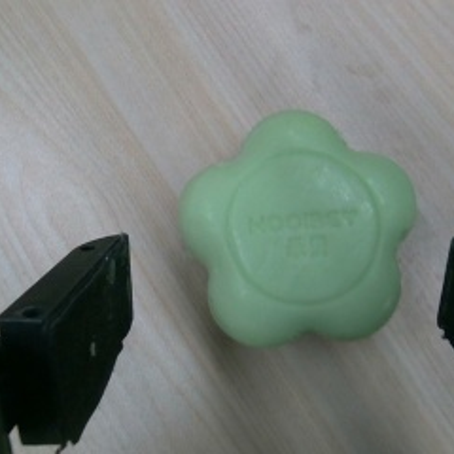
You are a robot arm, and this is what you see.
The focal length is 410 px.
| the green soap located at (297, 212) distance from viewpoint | 10 cm. |
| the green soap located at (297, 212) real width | 6 cm. |
